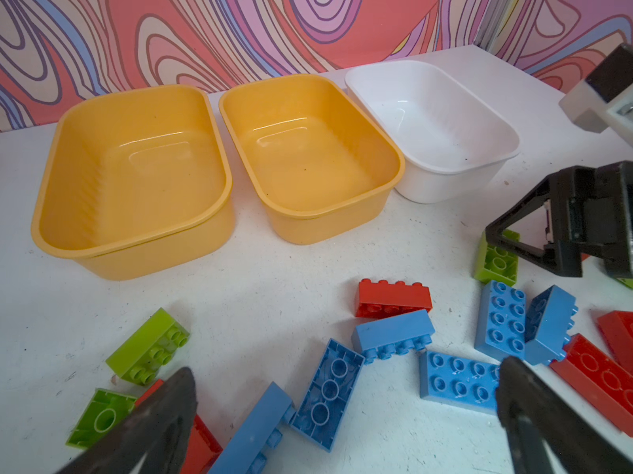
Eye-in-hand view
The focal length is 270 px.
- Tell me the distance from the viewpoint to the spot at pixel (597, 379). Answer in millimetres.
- approximately 208 millimetres
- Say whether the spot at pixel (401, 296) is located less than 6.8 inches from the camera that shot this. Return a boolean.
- false
